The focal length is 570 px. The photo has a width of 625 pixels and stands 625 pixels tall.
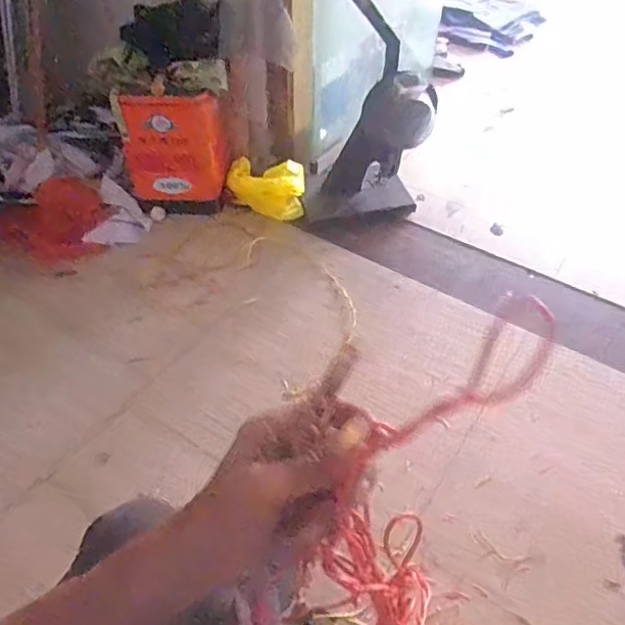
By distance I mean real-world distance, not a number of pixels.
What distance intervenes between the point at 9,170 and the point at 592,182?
5.589 ft

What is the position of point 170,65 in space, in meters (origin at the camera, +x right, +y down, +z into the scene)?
(-0.323, -0.560, 1.297)

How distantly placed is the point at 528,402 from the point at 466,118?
1.192 meters

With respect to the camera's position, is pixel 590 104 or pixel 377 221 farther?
pixel 590 104

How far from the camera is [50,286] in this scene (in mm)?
1349

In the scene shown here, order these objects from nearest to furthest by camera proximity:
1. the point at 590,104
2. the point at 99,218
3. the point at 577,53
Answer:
the point at 99,218
the point at 590,104
the point at 577,53

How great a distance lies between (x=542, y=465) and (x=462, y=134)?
122.9 cm

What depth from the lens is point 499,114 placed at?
2027mm

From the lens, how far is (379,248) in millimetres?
1541

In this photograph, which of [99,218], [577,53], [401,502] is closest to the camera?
[401,502]

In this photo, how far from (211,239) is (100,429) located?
603 mm

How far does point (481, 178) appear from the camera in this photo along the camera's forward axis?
71.76 inches

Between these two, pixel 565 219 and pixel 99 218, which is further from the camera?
pixel 565 219

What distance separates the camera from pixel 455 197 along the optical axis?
5.647 feet

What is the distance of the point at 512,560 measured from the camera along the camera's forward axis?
93.7 centimetres

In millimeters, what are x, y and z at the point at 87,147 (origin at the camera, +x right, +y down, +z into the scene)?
(-597, -437, 1515)

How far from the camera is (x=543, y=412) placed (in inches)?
44.16

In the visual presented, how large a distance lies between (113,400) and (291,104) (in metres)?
0.866

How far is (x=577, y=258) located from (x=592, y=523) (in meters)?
0.691

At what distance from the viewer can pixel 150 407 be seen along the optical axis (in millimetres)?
1200

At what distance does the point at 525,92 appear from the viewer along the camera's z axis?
85.80 inches

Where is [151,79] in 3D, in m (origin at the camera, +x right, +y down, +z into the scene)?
(-0.378, -0.549, 1.344)

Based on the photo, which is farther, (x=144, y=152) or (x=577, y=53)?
(x=577, y=53)
